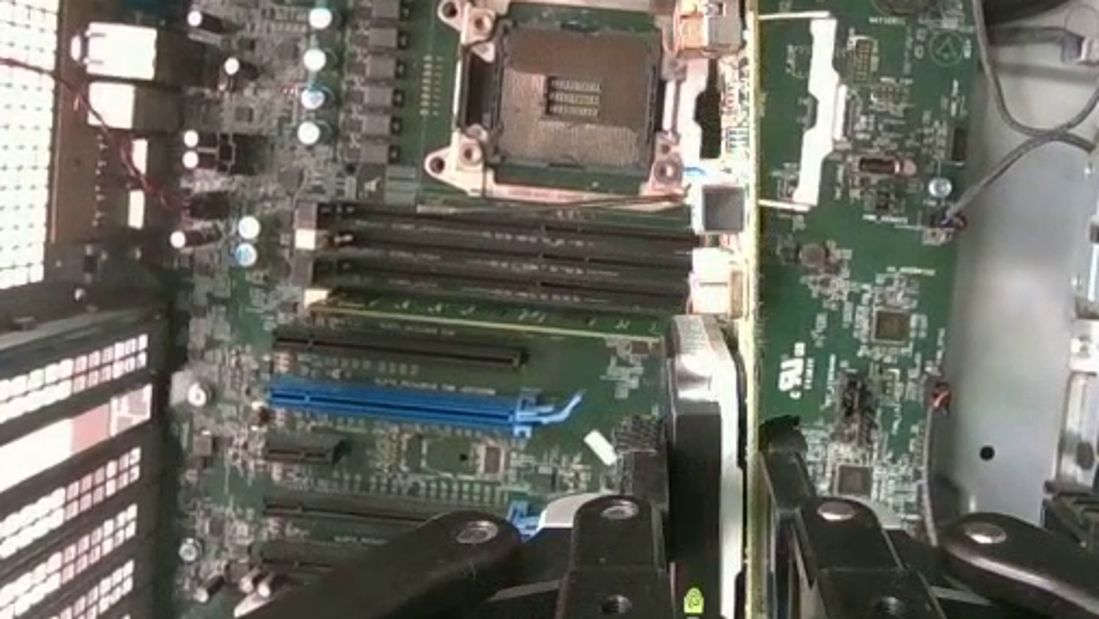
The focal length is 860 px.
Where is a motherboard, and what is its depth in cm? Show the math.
Location: (463, 179)
Opposite edges: (175, 227), (952, 264)
Apparent span = sqrt((952 - 175)**2 + (264 - 227)**2) = 778 px
Real span ~ 28.4 cm
Depth = focal length * real span / apparent span = 860 * 28.4 / 778 = 31.4 cm
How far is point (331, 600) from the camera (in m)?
0.085
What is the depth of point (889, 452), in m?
0.314
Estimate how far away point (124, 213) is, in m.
0.299
